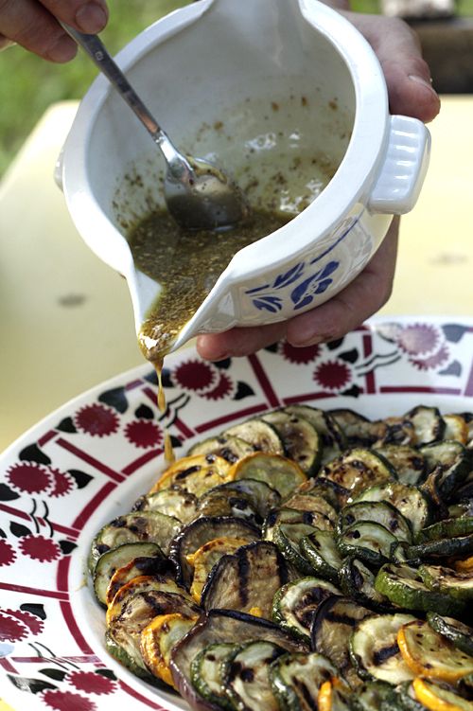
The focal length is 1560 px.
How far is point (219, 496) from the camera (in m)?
0.67
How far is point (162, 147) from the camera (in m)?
0.71
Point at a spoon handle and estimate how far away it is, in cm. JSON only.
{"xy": [130, 97], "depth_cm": 69.2}
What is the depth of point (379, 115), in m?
0.64
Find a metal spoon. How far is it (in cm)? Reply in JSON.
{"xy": [183, 173], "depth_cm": 71.2}
